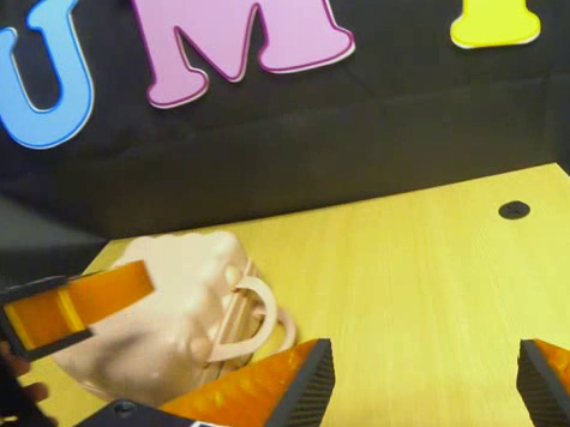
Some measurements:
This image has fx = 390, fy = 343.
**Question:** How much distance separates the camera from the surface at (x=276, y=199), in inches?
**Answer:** 29.2 in

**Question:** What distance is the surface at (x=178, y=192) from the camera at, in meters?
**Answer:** 0.757 m

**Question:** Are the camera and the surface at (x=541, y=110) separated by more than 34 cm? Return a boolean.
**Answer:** true

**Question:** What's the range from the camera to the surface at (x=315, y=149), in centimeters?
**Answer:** 65.3 cm

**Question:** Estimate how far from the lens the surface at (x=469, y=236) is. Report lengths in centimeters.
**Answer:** 54.0 cm

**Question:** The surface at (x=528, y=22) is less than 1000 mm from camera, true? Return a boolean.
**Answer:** true

